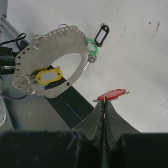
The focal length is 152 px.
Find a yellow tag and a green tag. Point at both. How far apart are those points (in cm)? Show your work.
Yellow tag: pixel (48, 76), depth ≈ 25.6 cm
Green tag: pixel (91, 49), depth ≈ 35.7 cm
Difference across the image ≈ 9.5 cm
Depth difference = 35.7 − 25.6 = 10.1 cm
Total distance = √(difference across the image² + depth difference²) = √(9.5² + 10.1²) = 13.9 cm
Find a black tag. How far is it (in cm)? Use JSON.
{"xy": [101, 34], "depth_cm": 33.7}
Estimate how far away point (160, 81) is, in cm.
27.4
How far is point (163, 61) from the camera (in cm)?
26.5
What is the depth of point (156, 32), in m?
0.26
